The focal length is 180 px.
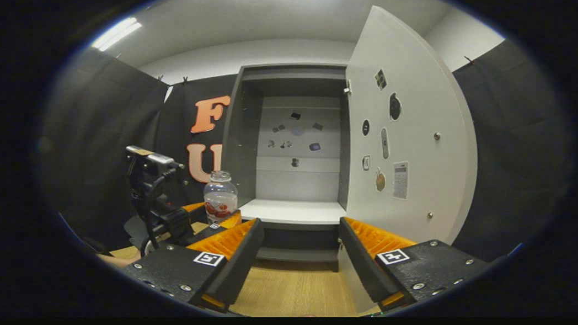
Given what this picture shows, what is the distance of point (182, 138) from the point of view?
2.377 feet

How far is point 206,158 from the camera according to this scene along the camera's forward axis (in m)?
0.717

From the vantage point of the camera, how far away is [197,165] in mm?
721

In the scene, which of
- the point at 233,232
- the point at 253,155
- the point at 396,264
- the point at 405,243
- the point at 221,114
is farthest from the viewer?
the point at 221,114

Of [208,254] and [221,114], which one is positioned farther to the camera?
[221,114]

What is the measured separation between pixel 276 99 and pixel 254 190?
0.298 meters

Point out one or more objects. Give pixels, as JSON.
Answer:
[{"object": "cabinet door", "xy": [408, 132]}]

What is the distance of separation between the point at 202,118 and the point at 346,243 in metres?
0.799

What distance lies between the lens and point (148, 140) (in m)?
0.666

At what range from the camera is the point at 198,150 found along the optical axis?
0.719m

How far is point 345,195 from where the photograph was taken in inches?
14.80

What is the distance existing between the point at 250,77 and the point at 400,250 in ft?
1.251

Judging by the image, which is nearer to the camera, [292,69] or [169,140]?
[292,69]

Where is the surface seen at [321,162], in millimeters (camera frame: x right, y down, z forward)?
(86, 0, 463)

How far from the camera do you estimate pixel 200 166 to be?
72.0cm

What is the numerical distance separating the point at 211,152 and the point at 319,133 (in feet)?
1.612

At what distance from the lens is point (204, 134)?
0.715m

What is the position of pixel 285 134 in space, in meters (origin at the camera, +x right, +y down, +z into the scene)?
(-0.009, -0.087, 0.475)
